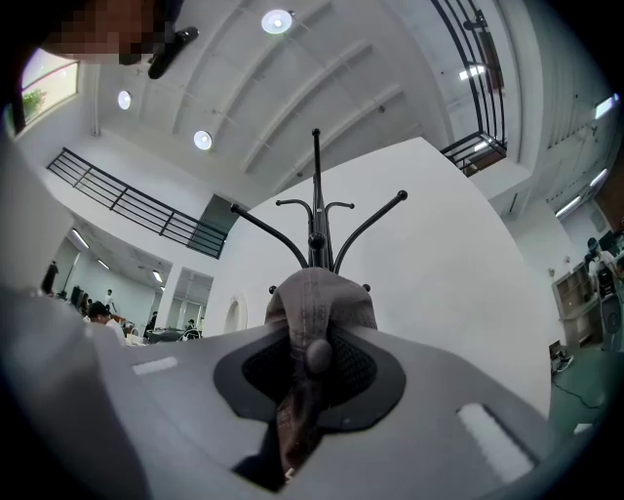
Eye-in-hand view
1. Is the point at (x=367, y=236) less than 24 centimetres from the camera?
No.
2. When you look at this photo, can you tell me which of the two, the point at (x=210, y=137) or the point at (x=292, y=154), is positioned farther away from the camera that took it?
point at (x=292, y=154)
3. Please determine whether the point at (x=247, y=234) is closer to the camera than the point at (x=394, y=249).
No.
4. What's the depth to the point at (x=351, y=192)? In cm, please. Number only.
76.0
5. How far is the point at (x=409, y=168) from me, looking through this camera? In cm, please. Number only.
54.2
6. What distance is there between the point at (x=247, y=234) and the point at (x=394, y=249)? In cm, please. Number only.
210.3
